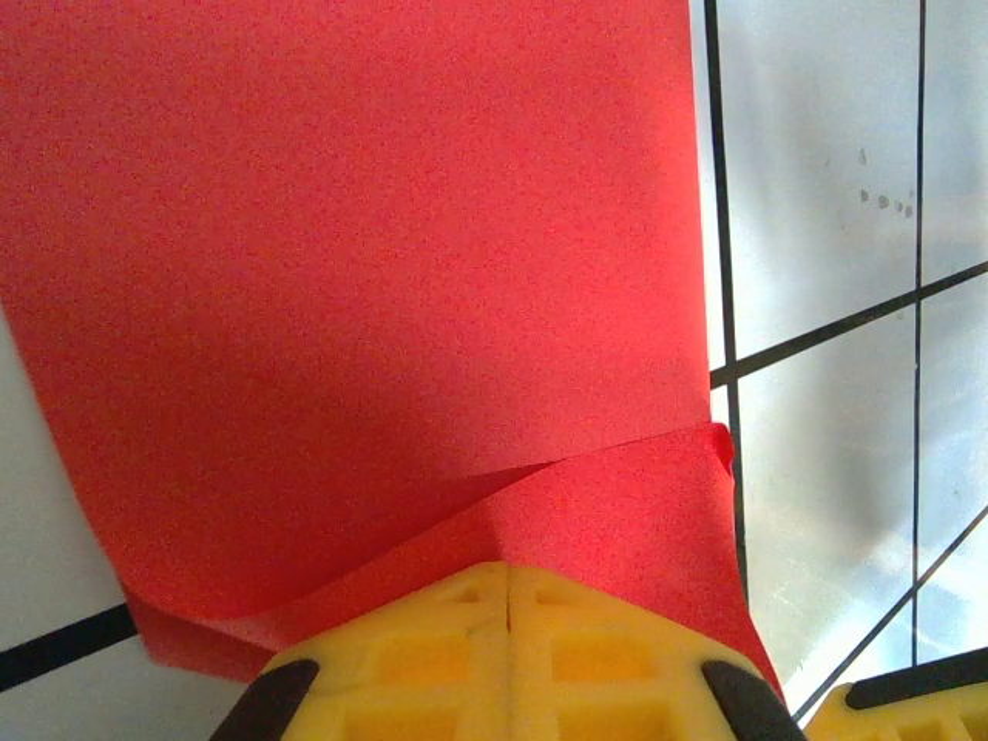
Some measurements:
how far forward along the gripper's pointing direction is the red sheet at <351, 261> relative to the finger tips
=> 0.5 centimeters
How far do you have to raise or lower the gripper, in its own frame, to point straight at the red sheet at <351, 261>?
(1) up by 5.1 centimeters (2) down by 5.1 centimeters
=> (1)
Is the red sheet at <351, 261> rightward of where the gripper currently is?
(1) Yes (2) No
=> (2)
